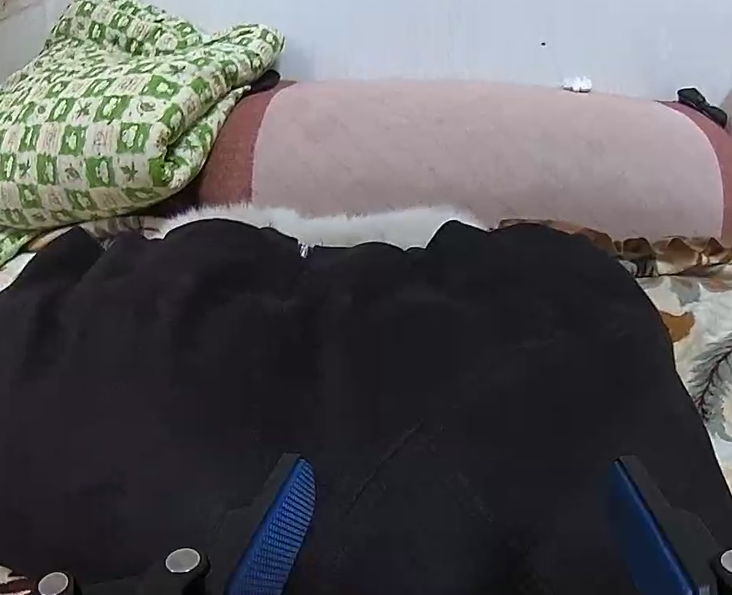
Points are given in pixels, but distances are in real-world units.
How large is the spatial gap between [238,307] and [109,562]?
127mm

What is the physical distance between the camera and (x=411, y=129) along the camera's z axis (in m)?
0.569

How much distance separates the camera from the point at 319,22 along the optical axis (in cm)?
74.7

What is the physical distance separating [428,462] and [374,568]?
4.3 cm

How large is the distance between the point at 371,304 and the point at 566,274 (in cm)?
12.0

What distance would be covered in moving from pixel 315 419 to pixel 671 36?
3.000 feet

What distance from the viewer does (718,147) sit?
54.8cm

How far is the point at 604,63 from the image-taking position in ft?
2.366

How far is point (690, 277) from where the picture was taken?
0.485 m

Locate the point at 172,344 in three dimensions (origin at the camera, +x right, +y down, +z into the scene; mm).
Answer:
(-87, 19, 206)

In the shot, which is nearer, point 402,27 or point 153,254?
point 153,254

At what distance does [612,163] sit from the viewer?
1.764 feet

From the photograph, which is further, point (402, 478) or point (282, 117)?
point (282, 117)

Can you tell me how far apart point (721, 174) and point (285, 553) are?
0.701 m

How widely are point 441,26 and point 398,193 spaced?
392mm

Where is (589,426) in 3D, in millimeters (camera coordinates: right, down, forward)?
(89, 52, 178)

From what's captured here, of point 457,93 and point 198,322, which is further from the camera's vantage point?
point 457,93

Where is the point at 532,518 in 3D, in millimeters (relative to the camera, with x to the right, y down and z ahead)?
(56, 78, 153)

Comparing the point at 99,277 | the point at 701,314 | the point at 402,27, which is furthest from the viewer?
the point at 402,27

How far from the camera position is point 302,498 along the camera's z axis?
108 mm

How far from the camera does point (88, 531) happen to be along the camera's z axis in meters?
0.152

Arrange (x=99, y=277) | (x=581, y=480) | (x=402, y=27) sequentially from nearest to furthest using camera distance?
(x=581, y=480), (x=99, y=277), (x=402, y=27)

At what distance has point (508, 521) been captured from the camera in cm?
15.3
